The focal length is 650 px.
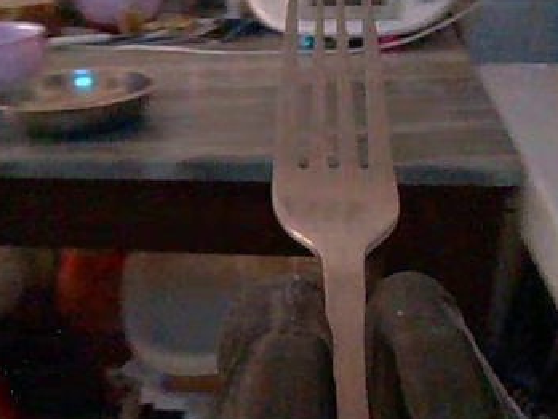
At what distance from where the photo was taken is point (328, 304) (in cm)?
10.2

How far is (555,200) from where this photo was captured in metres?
0.368

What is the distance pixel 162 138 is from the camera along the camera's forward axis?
49.3 centimetres

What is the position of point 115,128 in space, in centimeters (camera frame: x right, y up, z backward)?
(-13.0, 6.3, -52.1)

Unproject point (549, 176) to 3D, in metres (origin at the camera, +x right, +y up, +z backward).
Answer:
(0.169, 0.020, -0.404)

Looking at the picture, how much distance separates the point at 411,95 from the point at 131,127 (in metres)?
0.246

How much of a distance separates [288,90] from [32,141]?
0.405 metres

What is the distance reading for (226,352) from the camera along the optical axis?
0.291 feet

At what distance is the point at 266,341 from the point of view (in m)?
0.072

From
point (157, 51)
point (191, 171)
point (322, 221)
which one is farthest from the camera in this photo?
point (157, 51)

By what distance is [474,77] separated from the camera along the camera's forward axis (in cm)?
63.7

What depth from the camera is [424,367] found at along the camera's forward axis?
0.223 ft

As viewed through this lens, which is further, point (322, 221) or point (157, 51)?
point (157, 51)

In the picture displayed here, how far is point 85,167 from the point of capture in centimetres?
46.3

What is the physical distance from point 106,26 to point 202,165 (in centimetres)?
55.6

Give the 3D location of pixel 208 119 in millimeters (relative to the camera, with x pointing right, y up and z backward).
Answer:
(-58, 73, -536)

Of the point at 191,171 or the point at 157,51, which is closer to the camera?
the point at 191,171

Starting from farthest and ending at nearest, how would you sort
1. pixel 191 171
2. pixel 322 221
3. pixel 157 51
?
pixel 157 51, pixel 191 171, pixel 322 221

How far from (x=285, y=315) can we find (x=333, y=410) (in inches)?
0.85

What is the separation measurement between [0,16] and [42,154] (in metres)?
0.467

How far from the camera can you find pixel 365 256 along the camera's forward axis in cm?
11.0

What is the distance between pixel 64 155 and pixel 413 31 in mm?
448

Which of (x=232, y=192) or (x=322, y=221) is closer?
(x=322, y=221)
